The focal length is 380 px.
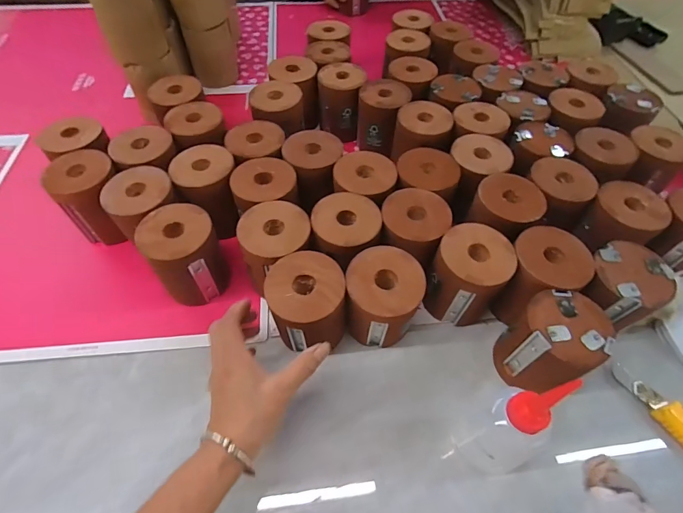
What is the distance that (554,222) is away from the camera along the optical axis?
48.3cm

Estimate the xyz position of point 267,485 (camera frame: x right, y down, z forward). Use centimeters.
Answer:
(-6.8, 21.0, 34.7)

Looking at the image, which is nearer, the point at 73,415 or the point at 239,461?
the point at 239,461

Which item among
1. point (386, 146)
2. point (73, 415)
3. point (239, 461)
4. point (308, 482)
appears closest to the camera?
point (239, 461)

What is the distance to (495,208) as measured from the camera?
0.437 m

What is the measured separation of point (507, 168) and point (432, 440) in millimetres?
336

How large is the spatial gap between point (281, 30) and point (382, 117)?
1.738ft

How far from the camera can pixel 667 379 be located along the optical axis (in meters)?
0.432

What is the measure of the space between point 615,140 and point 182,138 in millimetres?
590

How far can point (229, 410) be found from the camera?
31.0cm

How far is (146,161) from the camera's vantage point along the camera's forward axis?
0.491 metres

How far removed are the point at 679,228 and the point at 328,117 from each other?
0.504 metres

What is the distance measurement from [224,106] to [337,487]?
0.677 metres

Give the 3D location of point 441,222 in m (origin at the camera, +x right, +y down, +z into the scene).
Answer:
(0.111, -0.037, 0.421)

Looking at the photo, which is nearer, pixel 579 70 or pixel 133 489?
pixel 133 489

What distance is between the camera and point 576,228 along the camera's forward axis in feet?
1.613

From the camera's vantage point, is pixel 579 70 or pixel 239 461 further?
pixel 579 70

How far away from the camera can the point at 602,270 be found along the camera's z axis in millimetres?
391

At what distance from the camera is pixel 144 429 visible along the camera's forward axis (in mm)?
391

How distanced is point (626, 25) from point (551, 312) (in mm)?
885

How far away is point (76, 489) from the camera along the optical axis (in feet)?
1.166

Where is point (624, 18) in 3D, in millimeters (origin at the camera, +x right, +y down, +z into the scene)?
(649, -545, 867)

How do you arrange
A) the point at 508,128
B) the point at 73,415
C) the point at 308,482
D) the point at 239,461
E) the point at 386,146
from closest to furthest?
1. the point at 239,461
2. the point at 308,482
3. the point at 73,415
4. the point at 508,128
5. the point at 386,146
